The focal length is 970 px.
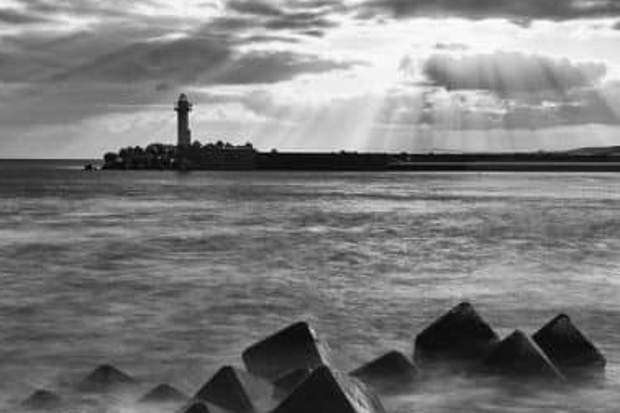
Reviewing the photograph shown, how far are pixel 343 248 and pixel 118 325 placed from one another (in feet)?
39.4

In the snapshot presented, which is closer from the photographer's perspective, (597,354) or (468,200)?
(597,354)

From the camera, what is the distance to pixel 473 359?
8.53m

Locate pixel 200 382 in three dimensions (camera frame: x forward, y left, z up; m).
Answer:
(9.14, 1.02, -1.66)

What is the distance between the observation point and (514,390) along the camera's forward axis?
760 centimetres

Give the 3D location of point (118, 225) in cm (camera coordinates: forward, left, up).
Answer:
(3440, 654, -70)

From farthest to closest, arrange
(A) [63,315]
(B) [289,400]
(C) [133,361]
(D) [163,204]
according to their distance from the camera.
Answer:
(D) [163,204], (A) [63,315], (C) [133,361], (B) [289,400]

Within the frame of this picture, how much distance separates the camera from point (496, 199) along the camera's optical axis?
2304 inches

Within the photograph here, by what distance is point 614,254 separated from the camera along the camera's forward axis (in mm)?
21077

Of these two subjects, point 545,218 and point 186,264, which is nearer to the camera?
point 186,264

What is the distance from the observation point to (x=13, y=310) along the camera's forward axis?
14021mm

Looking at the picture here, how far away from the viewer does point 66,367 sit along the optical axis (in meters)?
9.79

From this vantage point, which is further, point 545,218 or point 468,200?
point 468,200

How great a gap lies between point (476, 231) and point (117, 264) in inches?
505

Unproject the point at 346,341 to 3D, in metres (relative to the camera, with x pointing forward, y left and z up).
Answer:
(11.26, -0.43, -1.59)

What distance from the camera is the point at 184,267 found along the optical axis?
64.8 ft

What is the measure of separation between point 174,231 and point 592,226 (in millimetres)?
13295

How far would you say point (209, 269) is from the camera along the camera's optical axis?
19.3m

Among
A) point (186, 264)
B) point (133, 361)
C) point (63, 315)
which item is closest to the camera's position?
point (133, 361)

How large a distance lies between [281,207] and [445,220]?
45.0 feet

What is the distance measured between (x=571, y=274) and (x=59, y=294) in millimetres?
8846

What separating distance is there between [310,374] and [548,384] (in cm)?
229

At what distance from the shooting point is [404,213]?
40.9 m
